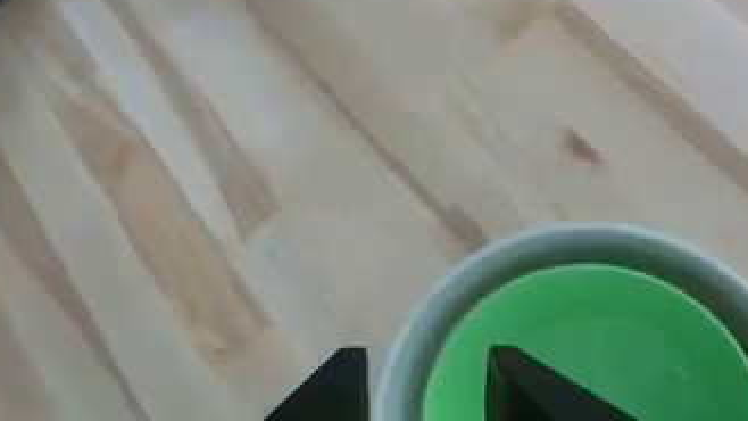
Input: Horizontal alignment with the green bowl at (608,324) requires moving which way, left or right? Format: JSON
Output: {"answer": "right"}
Input: aim check on the white bowl at (558,244), tolerance 2.9 cm
Format: JSON
Output: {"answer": false}
Input: How far must the jaws travel forward to reach the level of the white bowl at (558,244)? Report lengths in cm. Format: JSON
Output: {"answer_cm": 16.7}
Input: Forward gap along the gripper's axis between gripper tips and the green bowl at (608,324)? Report lengths in cm. Format: JSON
Output: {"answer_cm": 18.7}
